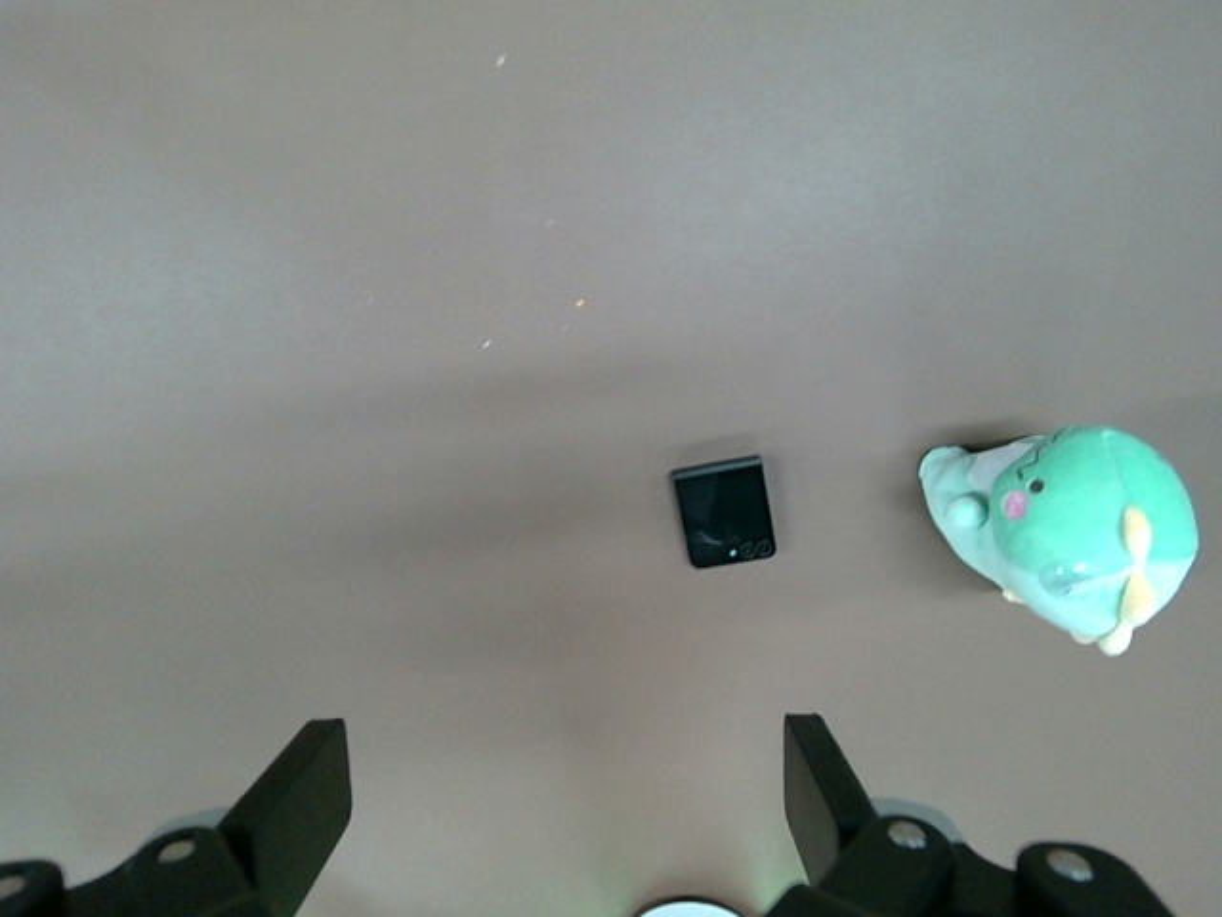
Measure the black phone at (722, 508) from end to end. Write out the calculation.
Real size ≈ 8.2 cm
Edge pixels: (715, 463), (732, 561)
Size in the image = √((732 - 715)² + (561 - 463)²) = 99 px
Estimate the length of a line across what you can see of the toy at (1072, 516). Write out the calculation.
Real size ≈ 14.3 cm
Edge pixels: (990, 449), (1170, 597)
Size in the image = √((1170 - 990)² + (597 - 449)²) = 233 px
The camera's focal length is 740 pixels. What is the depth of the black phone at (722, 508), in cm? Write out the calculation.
Depth = focal length × real size / size in the image = 740 × 8.2 / 99 = 61.3 cm
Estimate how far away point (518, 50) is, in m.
0.529
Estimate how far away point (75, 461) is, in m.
0.640
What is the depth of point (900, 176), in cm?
52.7
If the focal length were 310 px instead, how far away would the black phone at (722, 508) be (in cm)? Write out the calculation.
Depth = focal length × real size / size in the image = 310 × 8.2 / 99 = 25.7 cm
